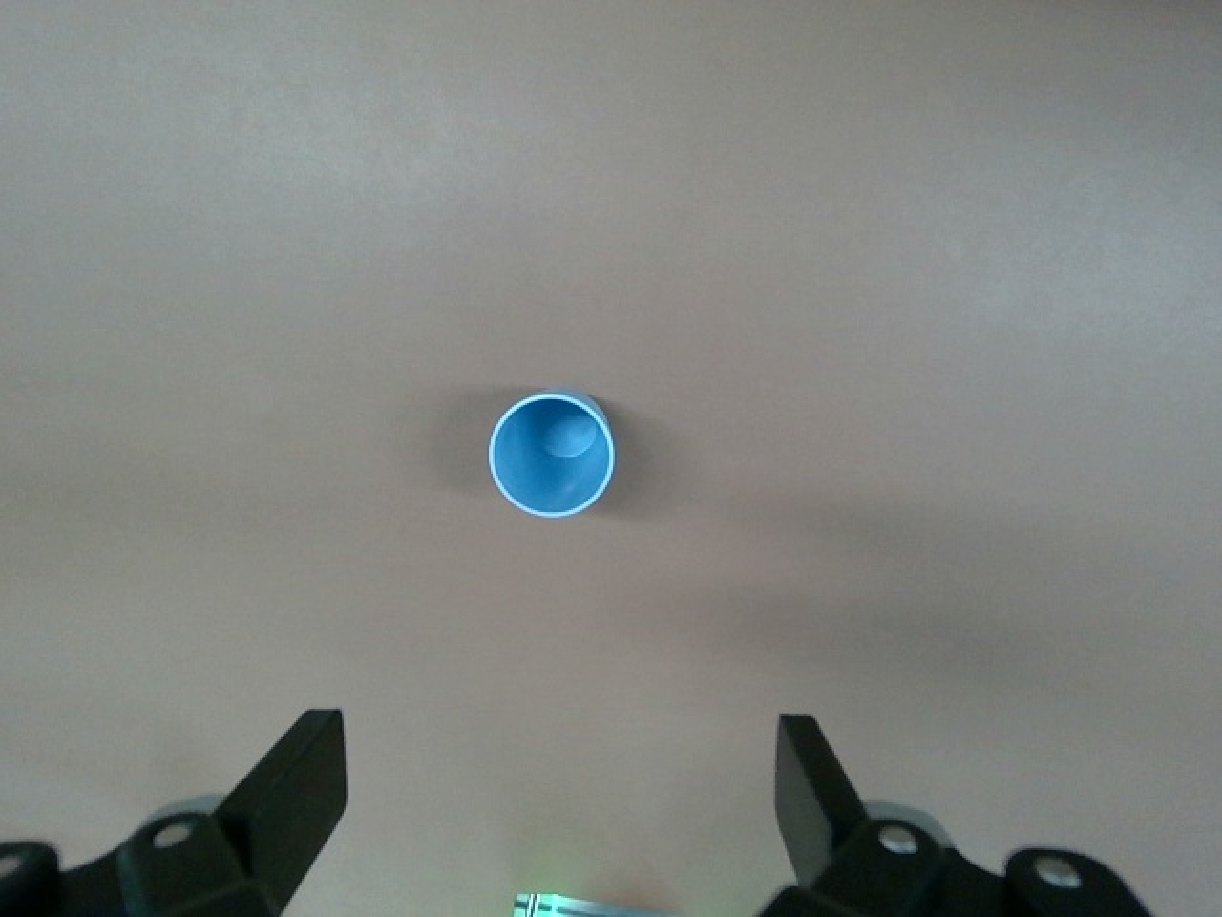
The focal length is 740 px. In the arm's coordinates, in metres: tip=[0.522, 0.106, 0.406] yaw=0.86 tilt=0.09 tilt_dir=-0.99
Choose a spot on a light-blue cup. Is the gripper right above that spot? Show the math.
Light-blue cup: at (554, 447)
Going straight down, the gripper lands at: (606, 453)
Error right in the image ≈ -0.042 m
Error up in the image ≈ -0.012 m
Image right, in the arm's axes = (cos(yaw), sin(yaw)) = (cos(0.86), sin(0.86)) = (0.652, 0.758)
Image up, in the arm's axes = (-sin(yaw), cos(yaw)) = (-0.758, 0.652)
Move = error right * image right + error up * image up = -0.042 * (0.652, 0.758) + (-0.012) * (-0.758, 0.652) = (-0.018, -0.040) m
Goal = tip + move = (0.522, 0.106) + (-0.018, -0.040) = (0.504, 0.066) m
Distance to move = sqrt((-0.018)^2 + (-0.040)^2) = 0.044 m
Lined up (within 0.02 m)? 0.044 >= 0.02, so no
